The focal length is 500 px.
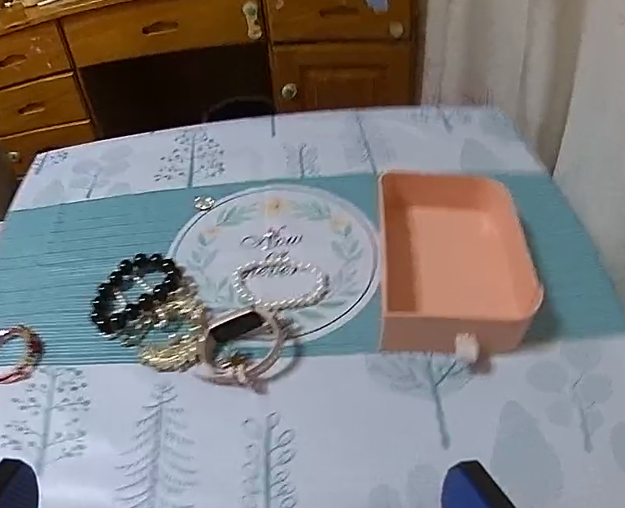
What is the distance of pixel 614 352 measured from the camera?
0.382 meters

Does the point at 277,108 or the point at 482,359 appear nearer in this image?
the point at 482,359

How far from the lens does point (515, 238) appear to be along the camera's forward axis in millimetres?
428

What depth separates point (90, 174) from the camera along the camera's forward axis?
1.918 feet

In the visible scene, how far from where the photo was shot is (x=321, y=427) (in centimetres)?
34.8

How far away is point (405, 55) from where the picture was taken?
1119mm

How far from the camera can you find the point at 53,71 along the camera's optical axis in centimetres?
110.9

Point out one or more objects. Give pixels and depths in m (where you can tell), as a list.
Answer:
- red cord bracelet (11,359)
- empty peach box (456,269): 0.448 m
- black bead bracelet (135,286)
- pearl bracelet (281,283)

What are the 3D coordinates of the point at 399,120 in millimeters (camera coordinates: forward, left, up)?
(631, -115, 175)

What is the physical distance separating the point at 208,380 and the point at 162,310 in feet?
0.266

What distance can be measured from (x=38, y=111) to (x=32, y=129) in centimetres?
6.2

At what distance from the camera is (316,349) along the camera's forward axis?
0.396 meters

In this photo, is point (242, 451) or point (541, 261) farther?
point (541, 261)

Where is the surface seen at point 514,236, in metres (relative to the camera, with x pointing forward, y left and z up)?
(0.429, -0.184, 0.020)

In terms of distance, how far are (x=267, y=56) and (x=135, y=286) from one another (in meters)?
0.856

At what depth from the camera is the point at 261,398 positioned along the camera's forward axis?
0.366 metres

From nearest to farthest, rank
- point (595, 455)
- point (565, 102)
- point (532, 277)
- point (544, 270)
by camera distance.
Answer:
point (595, 455) < point (532, 277) < point (544, 270) < point (565, 102)

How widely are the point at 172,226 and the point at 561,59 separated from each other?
0.534 m
